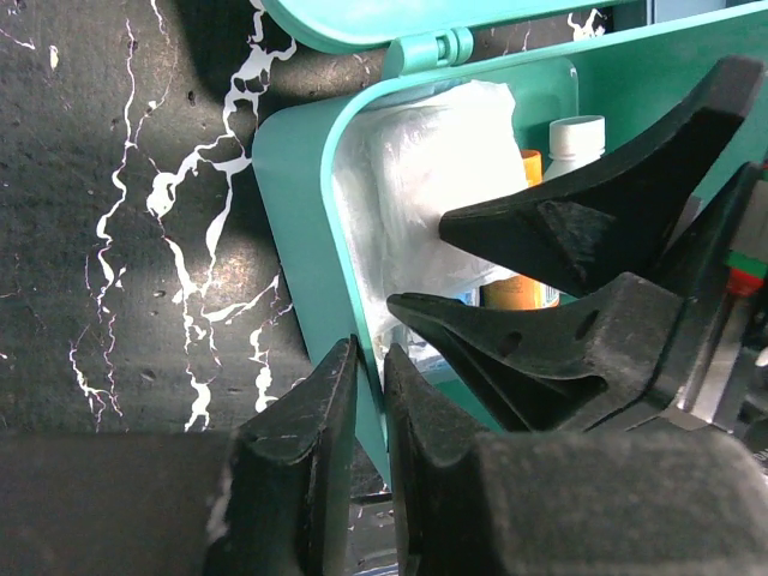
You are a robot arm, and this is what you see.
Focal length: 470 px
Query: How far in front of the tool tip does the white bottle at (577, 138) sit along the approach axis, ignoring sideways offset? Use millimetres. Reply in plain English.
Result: The axial distance from the jaws to the white bottle at (577, 138) is 145 mm.
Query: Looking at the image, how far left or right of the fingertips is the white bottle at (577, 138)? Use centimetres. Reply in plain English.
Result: The TCP must translate sideways to align with the white bottle at (577, 138), by 11.0 cm to the right.
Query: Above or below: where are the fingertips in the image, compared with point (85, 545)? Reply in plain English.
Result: The fingertips appear above point (85, 545) in the image.
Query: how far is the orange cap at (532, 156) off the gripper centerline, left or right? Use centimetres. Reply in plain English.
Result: The left/right displacement of the orange cap at (532, 156) relative to the tool tip is 8.3 cm to the right.
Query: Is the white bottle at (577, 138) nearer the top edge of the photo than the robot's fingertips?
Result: Yes.
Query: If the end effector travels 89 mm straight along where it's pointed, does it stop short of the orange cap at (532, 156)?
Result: Yes
